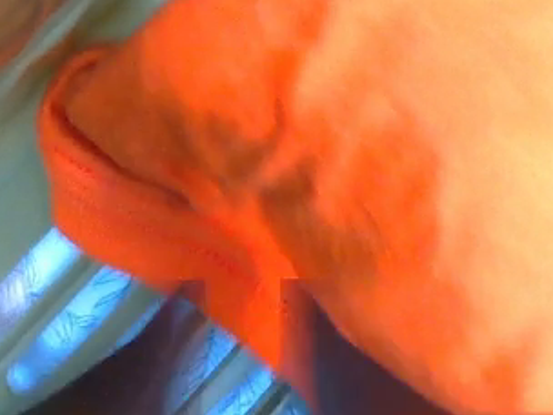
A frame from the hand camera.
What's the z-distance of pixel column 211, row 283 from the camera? ~169 mm
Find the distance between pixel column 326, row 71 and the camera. ~147 mm
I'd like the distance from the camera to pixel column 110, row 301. ~191 mm
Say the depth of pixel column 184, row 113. ~148 mm
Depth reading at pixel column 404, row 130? ~149 mm
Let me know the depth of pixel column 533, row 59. ~159 mm
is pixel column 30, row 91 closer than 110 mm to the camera No
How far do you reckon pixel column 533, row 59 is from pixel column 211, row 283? ~89 mm
